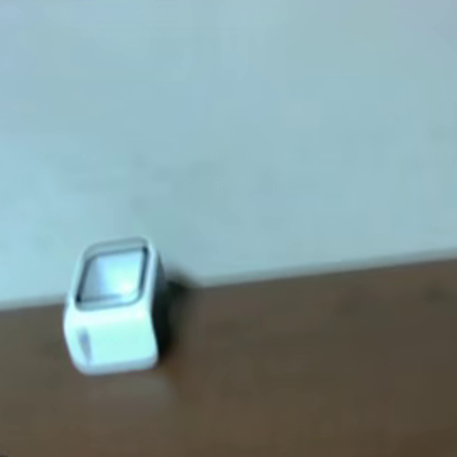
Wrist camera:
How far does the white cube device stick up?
0.088 metres.
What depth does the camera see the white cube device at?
0.526 metres.
